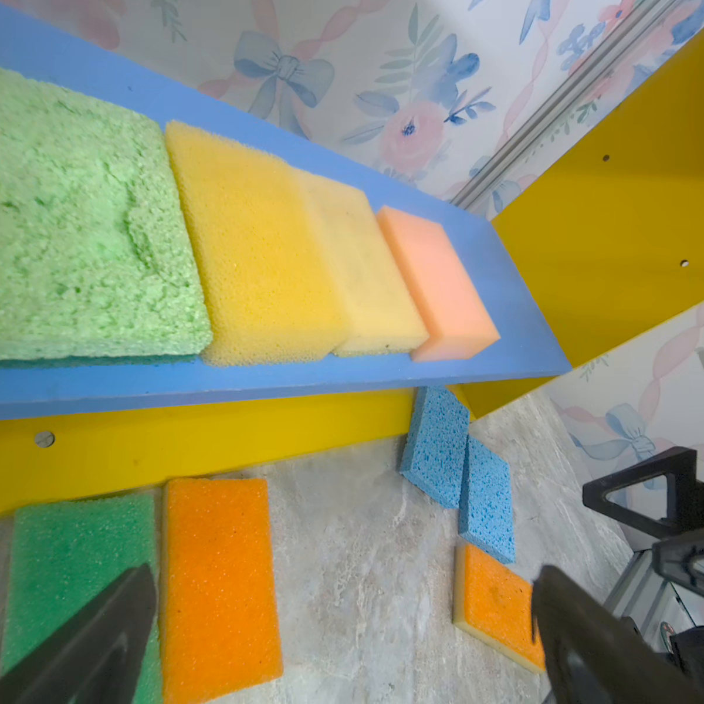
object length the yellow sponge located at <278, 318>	4.4 inches
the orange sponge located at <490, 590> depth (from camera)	15.0 inches
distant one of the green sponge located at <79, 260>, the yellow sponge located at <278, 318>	the yellow sponge
